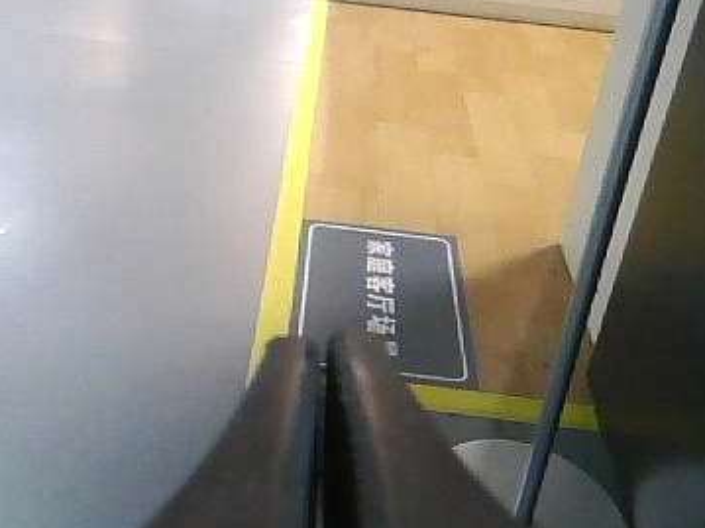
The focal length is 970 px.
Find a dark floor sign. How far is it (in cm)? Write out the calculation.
Position in the image: (383, 281)
Edges: (298, 293), (466, 312)
Span in the image = √((466 − 298)² + (312 − 293)²) = 169 px
Physical span ≈ 29.4 cm
Distance = focal length × physical span ÷ span in the image = 970 × 29.4 ÷ 169 = 168.7 cm
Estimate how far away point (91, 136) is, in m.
2.14
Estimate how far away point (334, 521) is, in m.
0.10
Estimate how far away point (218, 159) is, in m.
2.10
